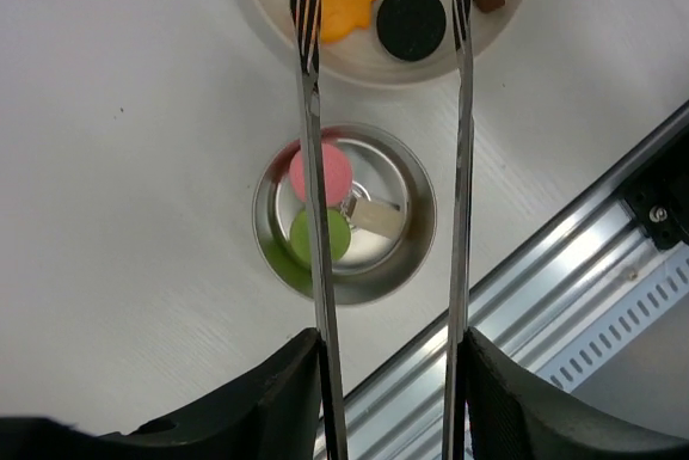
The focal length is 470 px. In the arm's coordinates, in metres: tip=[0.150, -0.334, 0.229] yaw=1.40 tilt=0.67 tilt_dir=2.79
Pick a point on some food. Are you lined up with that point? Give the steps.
Food: at (411, 22)
Where the gripper would land if lowered straight down: (354, 245)
Gap right in the image ~ 0.041 m
Gap up in the image ~ 0.151 m
Image right, in the arm's axes = (cos(yaw), sin(yaw)) = (cos(1.40), sin(1.40)) = (0.170, 0.985)
Image up, in the arm's axes = (-sin(yaw), cos(yaw)) = (-0.985, 0.170)
Move = gap right * image right + gap up * image up = 0.041 * (0.170, 0.985) + 0.151 * (-0.985, 0.170) = (-0.142, 0.066) m
Target = tip + move = (0.150, -0.334) + (-0.142, 0.066) = (0.008, -0.268) m
Distance to move = sqrt((-0.142)**2 + 0.066**2) = 0.157 m
Lined up (within 0.02 m)? 0.157 >= 0.02, so no
